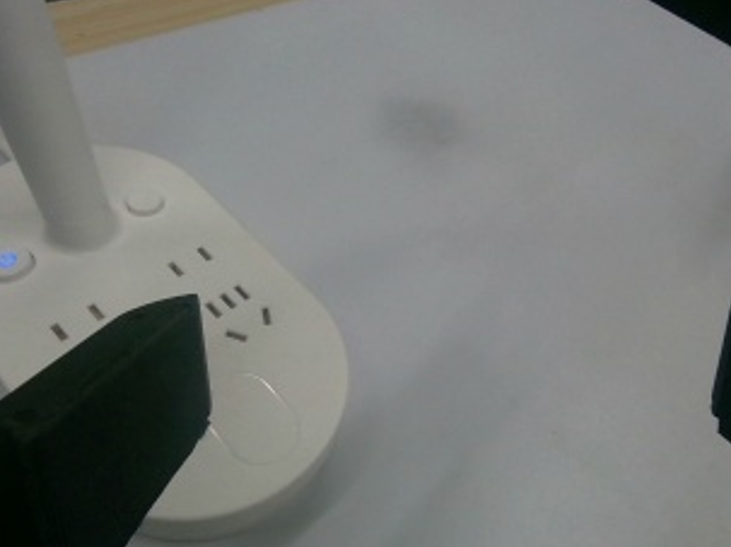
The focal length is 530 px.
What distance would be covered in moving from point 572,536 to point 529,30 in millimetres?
403

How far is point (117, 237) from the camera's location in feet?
0.701

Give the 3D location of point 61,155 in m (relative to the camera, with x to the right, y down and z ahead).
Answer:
(-0.096, -0.038, 0.176)

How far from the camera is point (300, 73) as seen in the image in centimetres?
35.1

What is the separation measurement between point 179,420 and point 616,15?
56.3cm

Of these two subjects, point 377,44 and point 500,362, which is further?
point 377,44

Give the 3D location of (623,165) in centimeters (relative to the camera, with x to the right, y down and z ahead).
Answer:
(18.1, -7.6, 35.1)

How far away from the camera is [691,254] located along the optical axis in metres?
0.308

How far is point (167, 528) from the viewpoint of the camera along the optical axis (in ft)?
0.539

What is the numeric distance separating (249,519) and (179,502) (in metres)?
0.023

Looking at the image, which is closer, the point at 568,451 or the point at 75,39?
the point at 568,451

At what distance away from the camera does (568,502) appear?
0.680ft

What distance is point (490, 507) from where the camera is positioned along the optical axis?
0.665ft

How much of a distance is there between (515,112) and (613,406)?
8.69 inches

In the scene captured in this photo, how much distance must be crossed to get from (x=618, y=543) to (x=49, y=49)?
25.9 cm

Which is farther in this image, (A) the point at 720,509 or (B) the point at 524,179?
(B) the point at 524,179

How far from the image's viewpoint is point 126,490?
69 mm

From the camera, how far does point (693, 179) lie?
35.5 cm

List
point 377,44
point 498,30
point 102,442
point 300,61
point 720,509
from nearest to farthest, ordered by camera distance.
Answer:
1. point 102,442
2. point 720,509
3. point 300,61
4. point 377,44
5. point 498,30

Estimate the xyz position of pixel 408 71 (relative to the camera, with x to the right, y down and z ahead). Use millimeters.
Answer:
(32, -145, 374)

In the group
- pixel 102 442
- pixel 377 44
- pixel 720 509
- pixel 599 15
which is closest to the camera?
pixel 102 442

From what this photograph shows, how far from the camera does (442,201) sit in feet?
0.988

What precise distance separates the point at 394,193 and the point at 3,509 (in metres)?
0.257
